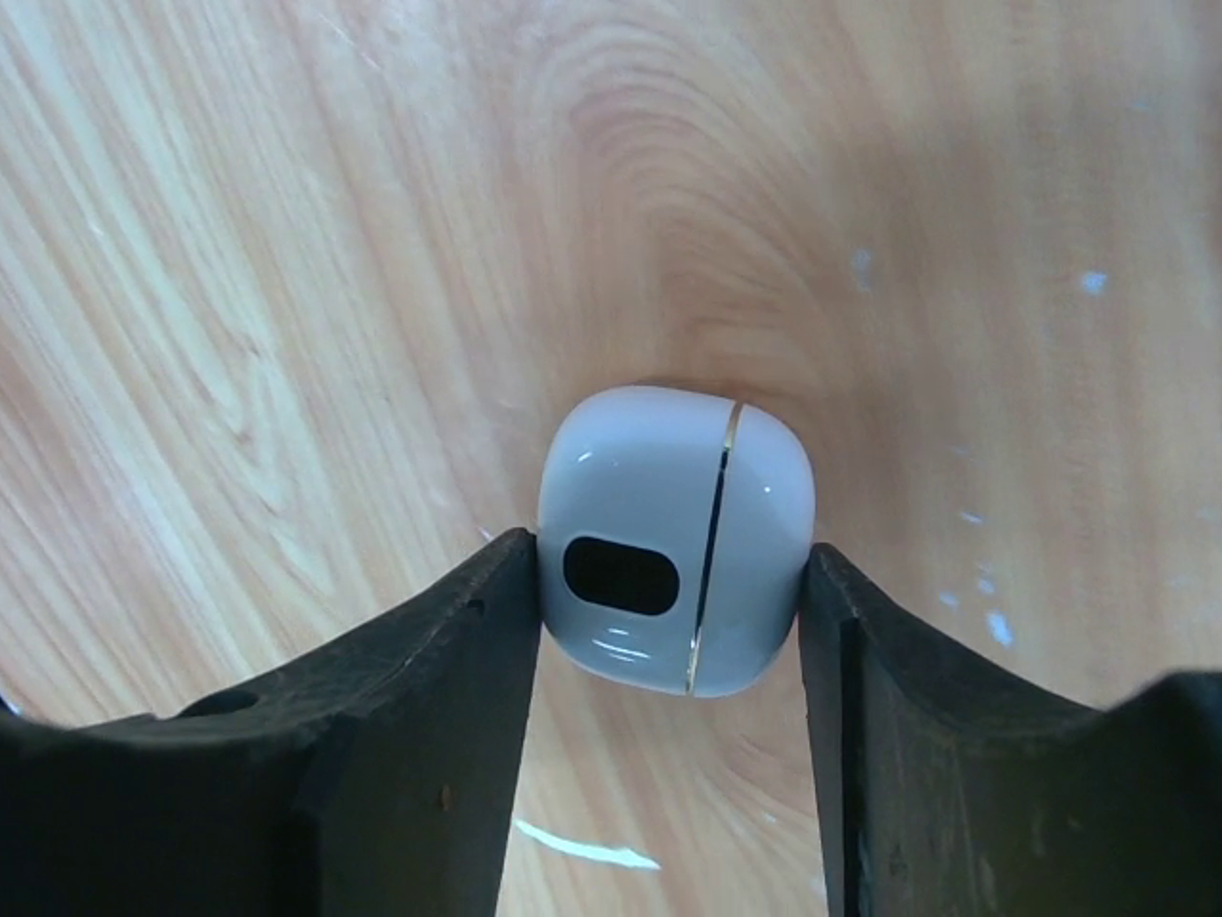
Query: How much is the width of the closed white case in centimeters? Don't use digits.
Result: four centimetres
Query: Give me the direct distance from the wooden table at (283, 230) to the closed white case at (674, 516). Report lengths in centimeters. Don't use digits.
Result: eight centimetres
